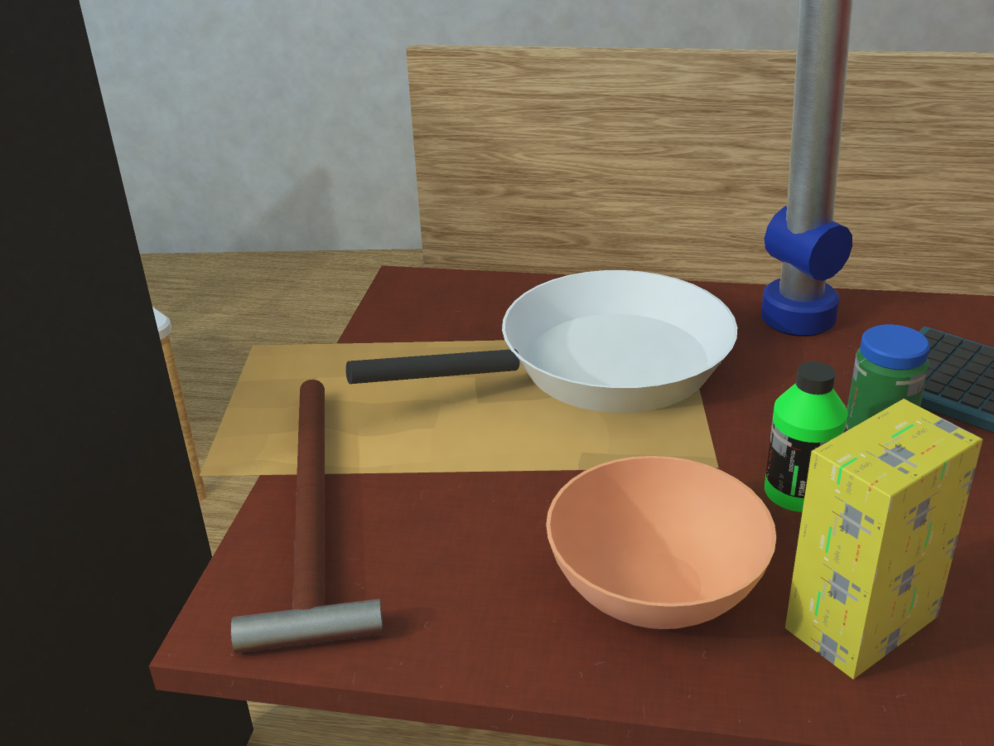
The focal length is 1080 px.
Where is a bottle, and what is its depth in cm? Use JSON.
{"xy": [802, 432], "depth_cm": 87.7}
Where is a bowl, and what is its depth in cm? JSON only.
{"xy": [660, 540], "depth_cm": 88.5}
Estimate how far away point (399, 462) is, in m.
0.999
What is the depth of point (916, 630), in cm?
79.7
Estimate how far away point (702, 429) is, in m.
1.024
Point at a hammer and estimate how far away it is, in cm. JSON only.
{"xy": [308, 558], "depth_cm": 85.5}
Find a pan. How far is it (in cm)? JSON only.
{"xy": [595, 342], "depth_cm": 115.7}
